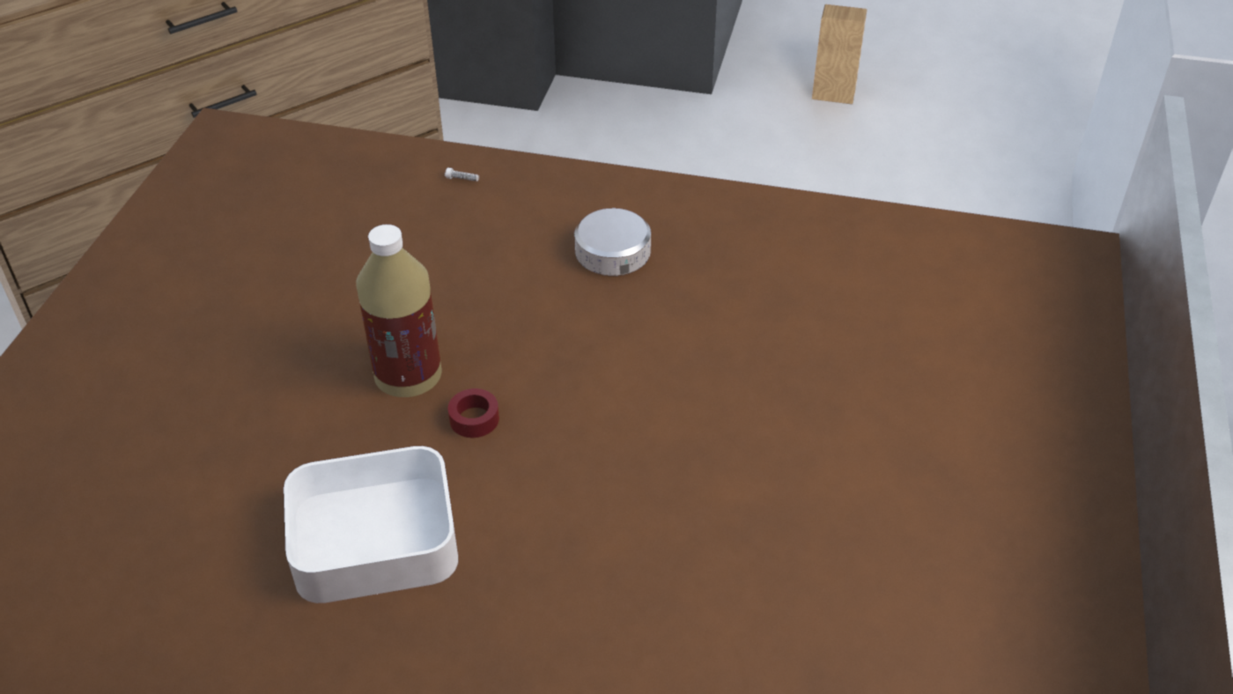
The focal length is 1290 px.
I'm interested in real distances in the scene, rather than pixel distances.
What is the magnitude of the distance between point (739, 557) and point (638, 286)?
1.236 feet

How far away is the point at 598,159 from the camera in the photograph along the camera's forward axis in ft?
10.301

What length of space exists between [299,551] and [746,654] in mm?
410

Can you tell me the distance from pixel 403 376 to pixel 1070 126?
7.980 feet

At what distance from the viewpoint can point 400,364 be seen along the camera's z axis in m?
1.276

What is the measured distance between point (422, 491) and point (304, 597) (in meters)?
0.149

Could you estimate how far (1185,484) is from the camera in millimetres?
1060

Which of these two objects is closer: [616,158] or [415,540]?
[415,540]

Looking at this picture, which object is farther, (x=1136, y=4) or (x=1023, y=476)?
(x=1136, y=4)

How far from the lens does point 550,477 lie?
1.233 m

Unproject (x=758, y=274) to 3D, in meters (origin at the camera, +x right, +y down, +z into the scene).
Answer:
(0.159, -0.081, 1.442)

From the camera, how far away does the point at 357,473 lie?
1206 millimetres

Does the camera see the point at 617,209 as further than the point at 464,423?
Yes

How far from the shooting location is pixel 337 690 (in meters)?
1.071

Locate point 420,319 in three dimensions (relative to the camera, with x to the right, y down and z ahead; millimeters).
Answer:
(-189, -27, 1250)

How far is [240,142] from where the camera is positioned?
5.339ft

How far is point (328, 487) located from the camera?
3.974 ft
